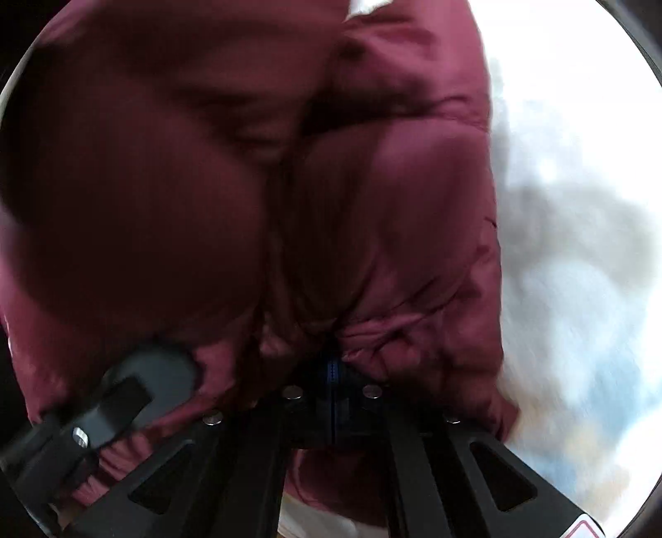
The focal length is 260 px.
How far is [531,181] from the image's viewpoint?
0.305 ft

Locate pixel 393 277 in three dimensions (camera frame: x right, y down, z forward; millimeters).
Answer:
(23, 0, 93)

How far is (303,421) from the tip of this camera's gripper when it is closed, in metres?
0.059

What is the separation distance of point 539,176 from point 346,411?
13.8cm

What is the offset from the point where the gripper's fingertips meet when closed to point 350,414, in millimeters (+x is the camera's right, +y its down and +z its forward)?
(5, 7, -56)

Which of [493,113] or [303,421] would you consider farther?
[493,113]

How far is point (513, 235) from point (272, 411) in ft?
0.423

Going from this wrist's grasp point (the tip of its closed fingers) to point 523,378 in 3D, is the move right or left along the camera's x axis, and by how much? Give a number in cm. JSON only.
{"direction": "right", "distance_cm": 9.2}

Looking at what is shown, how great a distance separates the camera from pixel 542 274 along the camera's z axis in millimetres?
90

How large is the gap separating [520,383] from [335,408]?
92 millimetres

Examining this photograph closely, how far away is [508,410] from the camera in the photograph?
87 millimetres

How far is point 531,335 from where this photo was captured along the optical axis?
0.300ft

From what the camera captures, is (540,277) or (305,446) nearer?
(305,446)

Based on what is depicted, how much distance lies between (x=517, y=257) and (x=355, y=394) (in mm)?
98

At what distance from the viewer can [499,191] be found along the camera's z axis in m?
0.107

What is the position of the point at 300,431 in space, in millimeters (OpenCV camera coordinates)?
(-9, 46, 67)

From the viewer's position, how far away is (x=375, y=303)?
9.6cm

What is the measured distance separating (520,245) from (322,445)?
0.121 metres

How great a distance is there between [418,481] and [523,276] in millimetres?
102

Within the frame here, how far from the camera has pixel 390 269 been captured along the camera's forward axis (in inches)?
3.63

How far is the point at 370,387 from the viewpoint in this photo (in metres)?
0.081

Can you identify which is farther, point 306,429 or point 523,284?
point 523,284

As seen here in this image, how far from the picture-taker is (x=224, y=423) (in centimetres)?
6.3

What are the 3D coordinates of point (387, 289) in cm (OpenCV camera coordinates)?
(2.1, 0.4, 9.4)
